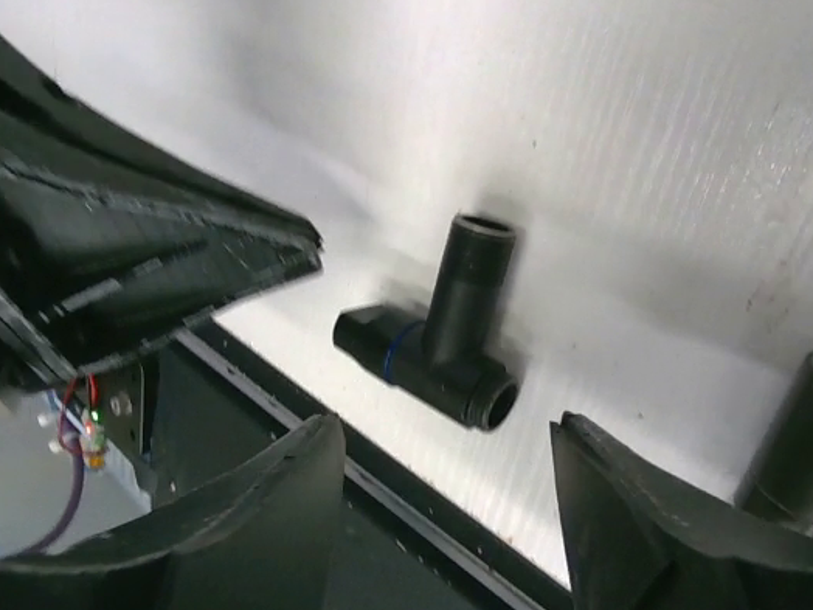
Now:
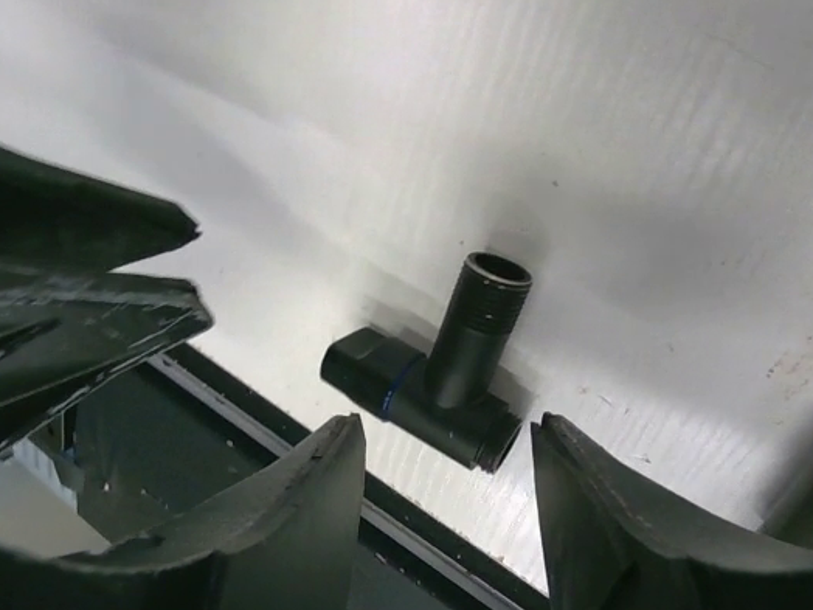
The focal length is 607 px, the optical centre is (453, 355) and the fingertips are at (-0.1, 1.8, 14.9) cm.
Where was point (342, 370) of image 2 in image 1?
[351, 335]
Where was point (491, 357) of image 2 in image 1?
[482, 314]
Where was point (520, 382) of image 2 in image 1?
[517, 346]
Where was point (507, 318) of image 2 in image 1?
[494, 270]
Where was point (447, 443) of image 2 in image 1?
[440, 397]
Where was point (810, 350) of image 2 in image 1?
[785, 275]
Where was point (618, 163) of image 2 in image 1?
[586, 116]
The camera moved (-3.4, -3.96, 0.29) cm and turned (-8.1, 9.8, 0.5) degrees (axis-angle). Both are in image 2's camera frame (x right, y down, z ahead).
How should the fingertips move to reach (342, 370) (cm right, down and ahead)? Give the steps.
In image 1: (351, 335)
Lens distortion: small
With the camera's turn undone = (351, 335) rotated by (8.1, -9.8, -0.5) degrees = (237, 246)
Disparity in y = 246 - 370 = -124 px
Pixels from centre = 246 - 355 = -109 px
Depth = (focal length · move down - pixels from centre · move ahead) / disparity = (607 · (-3.96) - (-109) · 0.29) / (-124) = (-2403.72 - (-31.61)) / (-124) = -2372.11 / (-124) = 19.1 cm
Right of the camera = (x - centre x) · depth / focal length = (342 - 453) · 19.1 / 607 = -3.5 cm
Down from the camera = (y - centre y) · depth / focal length = (370 - 355) · 19.1 / 607 = 0.5 cm
From the fingertips = (right, down, depth) - fingertips = (-3.5, 0.5, 19.1) - (-0.1, 1.8, 14.9) = (-3.4, -1.3, 4.2) cm
Between the fingers? no
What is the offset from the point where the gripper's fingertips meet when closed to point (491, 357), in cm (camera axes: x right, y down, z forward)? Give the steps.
In image 1: (482, 314)
Lens distortion: small
With the camera's turn undone = (482, 314) rotated by (8.1, -9.8, -0.5) degrees = (376, 226)
Disparity in y = 226 - 357 = -131 px
Pixels from centre = 226 - 355 = -129 px
Depth = (focal length · move down - pixels from centre · move ahead) / disparity = (607 · (-3.96) - (-129) · 0.29) / (-131) = (-2403.72 - (-37.41)) / (-131) = -2366.31 / (-131) = 18.1 cm
Right of the camera = (x - centre x) · depth / focal length = (491 - 453) · 18.1 / 607 = 1.1 cm
Down from the camera = (y - centre y) · depth / focal length = (357 - 355) · 18.1 / 607 = 0.1 cm
From the fingertips = (right, down, depth) - fingertips = (1.1, 0.1, 18.1) - (-0.1, 1.8, 14.9) = (1.2, -1.7, 3.2) cm
Between the fingers? no
